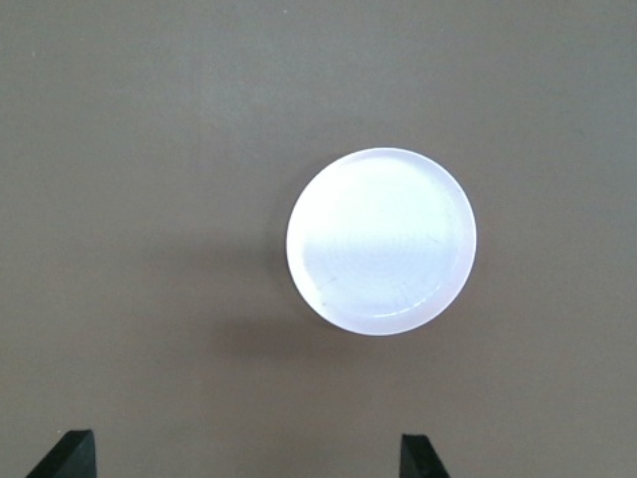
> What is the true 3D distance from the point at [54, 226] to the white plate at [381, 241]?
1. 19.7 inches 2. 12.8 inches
2.
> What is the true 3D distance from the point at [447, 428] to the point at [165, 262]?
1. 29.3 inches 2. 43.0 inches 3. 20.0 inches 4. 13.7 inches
4.
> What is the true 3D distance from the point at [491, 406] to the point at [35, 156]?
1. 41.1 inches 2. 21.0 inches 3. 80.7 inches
2.
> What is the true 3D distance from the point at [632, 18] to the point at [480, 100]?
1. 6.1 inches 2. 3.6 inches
1.
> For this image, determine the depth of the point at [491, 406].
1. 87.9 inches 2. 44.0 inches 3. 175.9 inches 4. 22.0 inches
4.
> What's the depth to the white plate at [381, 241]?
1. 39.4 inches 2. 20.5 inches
2.
